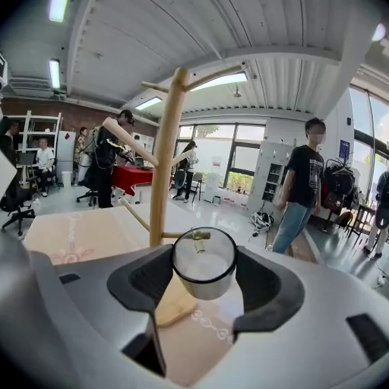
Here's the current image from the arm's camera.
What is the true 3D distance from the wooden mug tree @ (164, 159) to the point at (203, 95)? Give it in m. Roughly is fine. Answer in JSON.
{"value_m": 3.6}
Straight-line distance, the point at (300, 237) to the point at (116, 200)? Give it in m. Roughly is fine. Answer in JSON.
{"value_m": 3.7}
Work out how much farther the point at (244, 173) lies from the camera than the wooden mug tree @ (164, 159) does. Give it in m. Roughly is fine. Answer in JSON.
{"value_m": 3.1}
